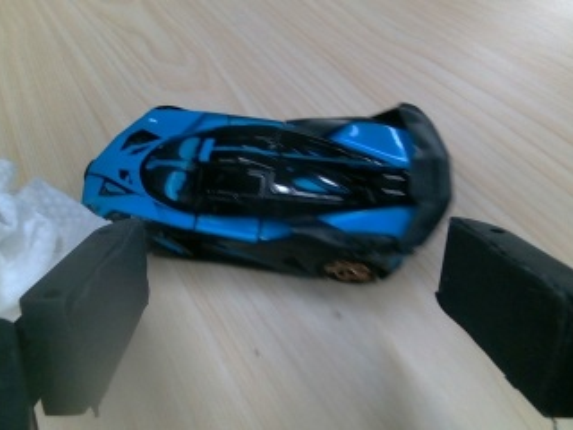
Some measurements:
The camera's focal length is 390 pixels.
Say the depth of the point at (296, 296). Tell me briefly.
Estimated at 6.0 inches.
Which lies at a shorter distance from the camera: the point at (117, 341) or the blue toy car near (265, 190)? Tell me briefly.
That would be the point at (117, 341).
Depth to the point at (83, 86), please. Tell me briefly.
9.1 inches, roughly.
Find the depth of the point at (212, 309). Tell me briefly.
About 5.9 inches from the camera.
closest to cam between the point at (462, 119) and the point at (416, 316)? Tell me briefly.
It's the point at (416, 316).
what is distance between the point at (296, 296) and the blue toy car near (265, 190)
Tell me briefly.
I get 1.7 inches.
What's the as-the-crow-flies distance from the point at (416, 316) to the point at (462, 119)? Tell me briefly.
I'd say 4.3 inches.
